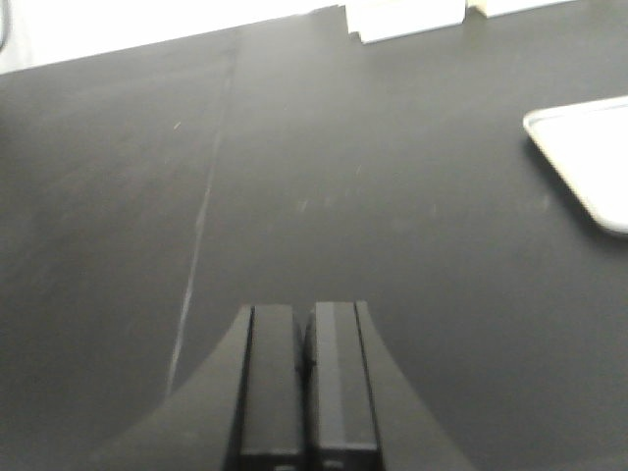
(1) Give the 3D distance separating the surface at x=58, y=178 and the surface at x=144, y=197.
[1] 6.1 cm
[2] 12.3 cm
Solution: 2
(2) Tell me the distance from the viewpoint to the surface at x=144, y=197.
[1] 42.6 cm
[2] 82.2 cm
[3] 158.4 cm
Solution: 1
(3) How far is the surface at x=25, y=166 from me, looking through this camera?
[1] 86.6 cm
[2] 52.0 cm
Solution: 2
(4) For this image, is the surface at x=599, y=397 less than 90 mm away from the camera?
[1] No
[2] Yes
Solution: 1
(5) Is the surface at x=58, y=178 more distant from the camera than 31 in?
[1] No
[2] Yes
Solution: 1
